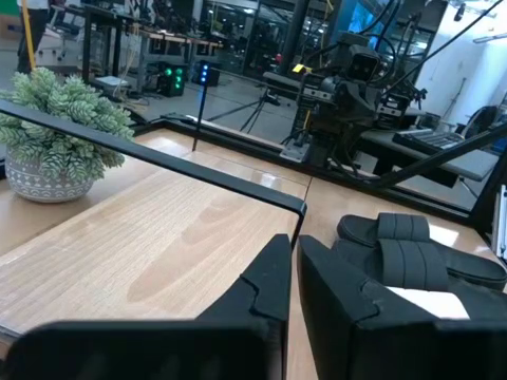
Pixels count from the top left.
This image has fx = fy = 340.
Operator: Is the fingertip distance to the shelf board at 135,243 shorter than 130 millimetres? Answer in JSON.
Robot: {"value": false}
